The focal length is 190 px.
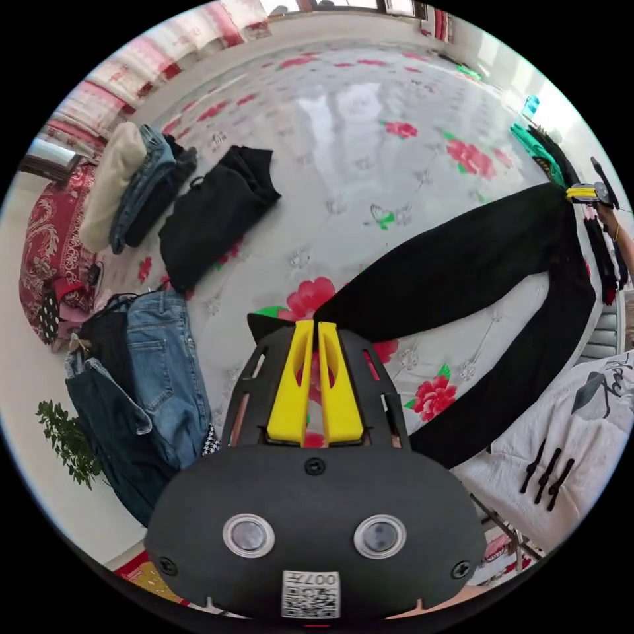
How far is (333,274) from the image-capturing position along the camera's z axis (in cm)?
30.3

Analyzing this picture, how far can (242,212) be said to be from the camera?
290mm

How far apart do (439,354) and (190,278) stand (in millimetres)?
499

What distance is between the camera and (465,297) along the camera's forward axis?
26.6 cm

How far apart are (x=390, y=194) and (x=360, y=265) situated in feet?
0.520

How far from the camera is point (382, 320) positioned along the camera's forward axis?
294 mm

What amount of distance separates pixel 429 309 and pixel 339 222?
218 mm

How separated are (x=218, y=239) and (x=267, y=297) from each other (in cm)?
15.0

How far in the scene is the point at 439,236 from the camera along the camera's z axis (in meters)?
0.275

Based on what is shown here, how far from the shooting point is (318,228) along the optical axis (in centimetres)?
30.8

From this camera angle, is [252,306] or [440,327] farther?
[252,306]

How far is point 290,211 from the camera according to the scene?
318 mm

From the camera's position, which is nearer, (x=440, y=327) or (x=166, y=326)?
(x=440, y=327)

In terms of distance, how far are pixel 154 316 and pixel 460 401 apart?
26.01 inches

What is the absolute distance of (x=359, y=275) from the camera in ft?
0.961

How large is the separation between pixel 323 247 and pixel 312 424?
0.316 m

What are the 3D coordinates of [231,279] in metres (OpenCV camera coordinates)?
(-0.175, -0.086, 0.340)

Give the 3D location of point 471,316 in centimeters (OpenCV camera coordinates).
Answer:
(26.6, -1.0, 26.0)

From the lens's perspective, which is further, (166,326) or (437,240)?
(166,326)

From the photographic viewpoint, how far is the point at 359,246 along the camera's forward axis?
0.296m

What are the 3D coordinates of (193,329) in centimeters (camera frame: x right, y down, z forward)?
(-28.0, 1.5, 35.8)
